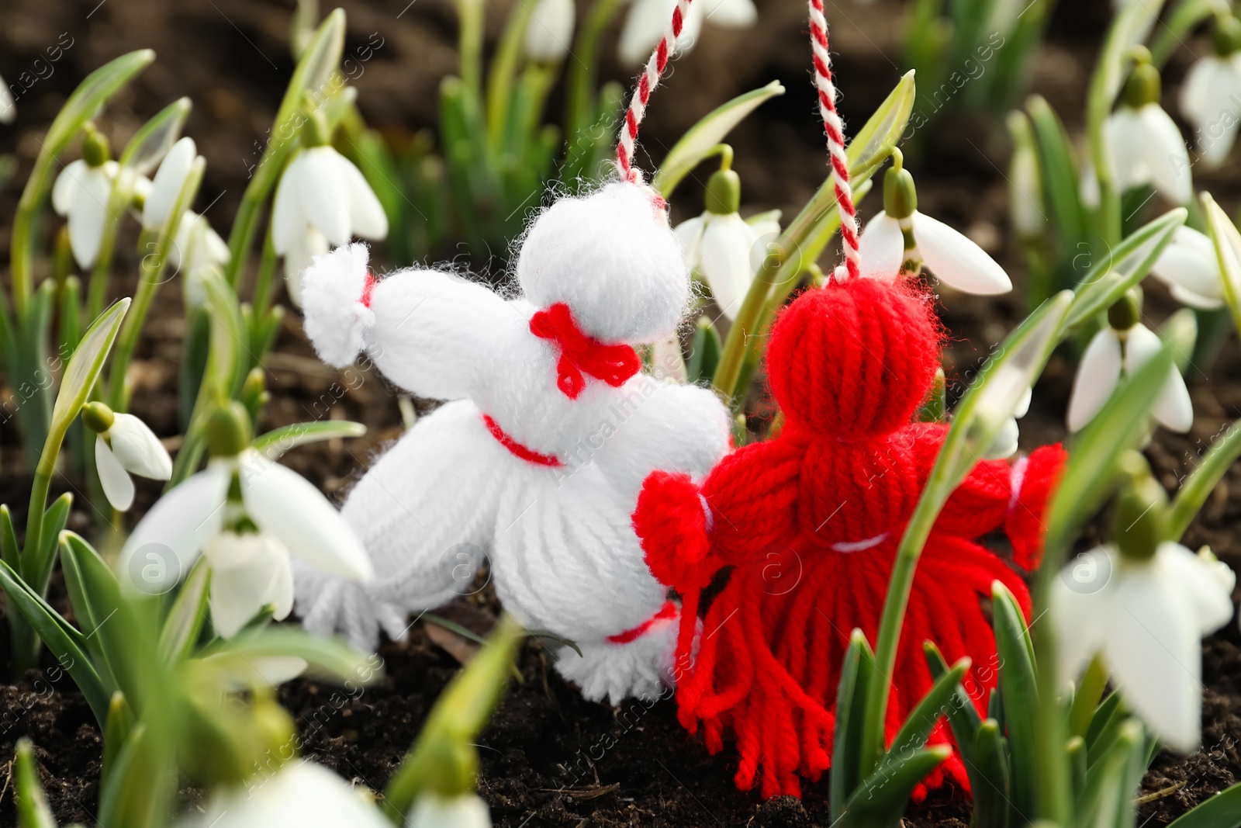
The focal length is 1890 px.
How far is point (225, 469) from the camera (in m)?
0.214
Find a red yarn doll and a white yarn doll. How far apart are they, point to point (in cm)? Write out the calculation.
Red yarn doll: at (834, 539), depth ~ 25.7 cm
White yarn doll: at (524, 436), depth ~ 26.3 cm
Difference across the image ~ 4.5 cm
Depth difference = 26.3 - 25.7 = 0.6 cm
Total distance = sqrt(difference across the image**2 + depth difference**2) = sqrt(4.5**2 + 0.6**2) = 4.5 cm
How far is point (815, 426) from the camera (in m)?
0.251
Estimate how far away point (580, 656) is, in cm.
28.0
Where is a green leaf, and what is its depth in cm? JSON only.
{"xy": [1102, 455], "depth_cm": 19.5}
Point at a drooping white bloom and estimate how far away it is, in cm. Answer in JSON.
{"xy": [240, 542], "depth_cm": 22.2}
